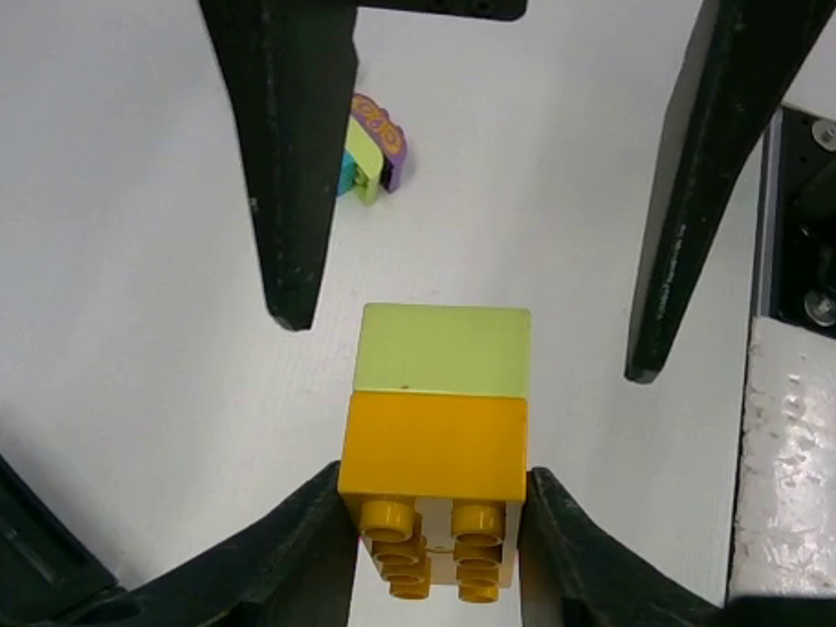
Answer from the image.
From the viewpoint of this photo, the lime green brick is 12.8 cm away.
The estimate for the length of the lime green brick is 3.0 cm.
